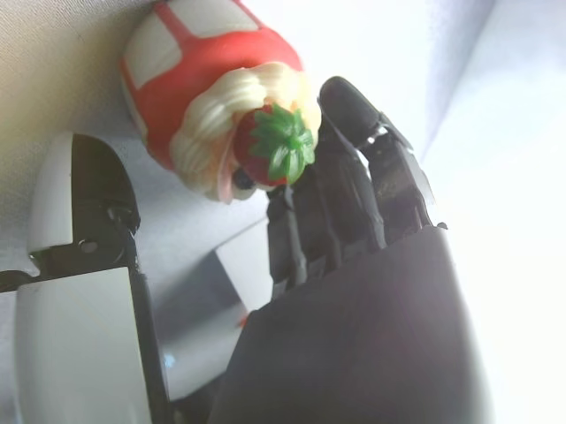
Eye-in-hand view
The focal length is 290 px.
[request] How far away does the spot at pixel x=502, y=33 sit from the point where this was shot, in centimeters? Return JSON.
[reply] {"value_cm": 20.8}
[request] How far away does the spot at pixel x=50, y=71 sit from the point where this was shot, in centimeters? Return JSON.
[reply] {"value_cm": 9.5}
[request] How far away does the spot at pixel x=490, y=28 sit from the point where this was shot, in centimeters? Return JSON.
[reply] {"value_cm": 21.4}
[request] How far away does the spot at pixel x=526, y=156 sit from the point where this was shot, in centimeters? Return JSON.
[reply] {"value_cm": 24.1}
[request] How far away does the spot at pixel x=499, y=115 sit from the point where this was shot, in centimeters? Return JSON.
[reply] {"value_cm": 24.1}
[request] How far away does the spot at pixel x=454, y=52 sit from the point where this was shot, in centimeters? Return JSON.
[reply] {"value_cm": 22.1}
